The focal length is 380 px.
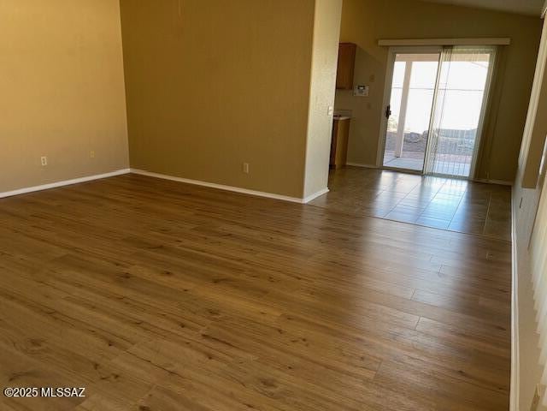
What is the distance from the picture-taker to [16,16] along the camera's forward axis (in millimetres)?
4422

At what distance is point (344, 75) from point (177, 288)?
6029mm

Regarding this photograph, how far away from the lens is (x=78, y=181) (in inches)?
218

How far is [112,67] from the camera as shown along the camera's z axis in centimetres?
575

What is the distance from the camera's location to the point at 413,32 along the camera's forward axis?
6.82 meters

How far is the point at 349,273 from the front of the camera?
9.89ft

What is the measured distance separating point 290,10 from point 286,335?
381cm

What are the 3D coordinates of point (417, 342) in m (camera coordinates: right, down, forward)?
(0.82, 0.78, 2.18)

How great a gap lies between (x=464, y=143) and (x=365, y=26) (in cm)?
286

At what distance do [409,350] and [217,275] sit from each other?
4.73 feet

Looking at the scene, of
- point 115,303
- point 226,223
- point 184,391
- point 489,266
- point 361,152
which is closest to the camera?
point 184,391

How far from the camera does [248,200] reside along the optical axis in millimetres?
4980

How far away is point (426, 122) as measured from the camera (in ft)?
23.9

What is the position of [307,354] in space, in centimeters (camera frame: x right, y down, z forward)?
(18, 79, 204)

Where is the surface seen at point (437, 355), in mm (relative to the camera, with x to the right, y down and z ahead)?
(890, 816, 2072)

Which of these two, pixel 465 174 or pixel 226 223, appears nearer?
pixel 226 223

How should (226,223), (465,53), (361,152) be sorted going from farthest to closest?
1. (361,152)
2. (465,53)
3. (226,223)

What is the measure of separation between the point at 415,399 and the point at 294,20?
13.5 ft

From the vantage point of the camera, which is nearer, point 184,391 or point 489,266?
point 184,391

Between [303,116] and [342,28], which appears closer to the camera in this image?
[303,116]

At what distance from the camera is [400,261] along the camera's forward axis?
3273mm

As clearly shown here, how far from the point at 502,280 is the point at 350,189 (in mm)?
2933

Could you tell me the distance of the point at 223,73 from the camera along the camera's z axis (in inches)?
202
